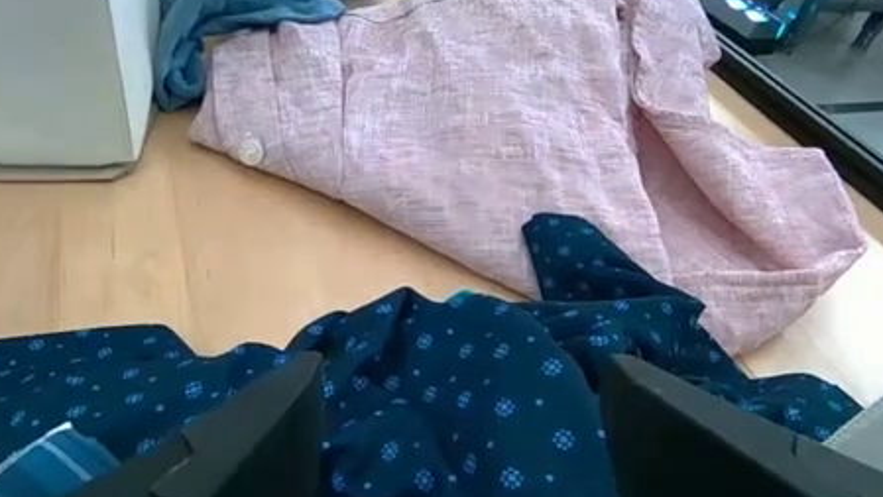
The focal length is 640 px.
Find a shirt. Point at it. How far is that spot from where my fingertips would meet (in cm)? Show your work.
Where the fingertips would meet: pixel (463, 387), depth ≈ 10.9 cm
Shirt: pixel (492, 101), depth ≈ 32.6 cm
Ahead = object depth - fingertip depth = 32.6 - 10.9 = 21.7 cm
Right of the fingertips ≈ 3.6 cm
Down from the fingertips ≈ -10.9 cm
Distance = √(ahead² + right² + down²) = √(21.7² + 3.6² + (-10.9)²) = 24.5 cm
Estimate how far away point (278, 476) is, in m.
0.078
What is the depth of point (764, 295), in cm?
29.4
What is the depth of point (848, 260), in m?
0.307
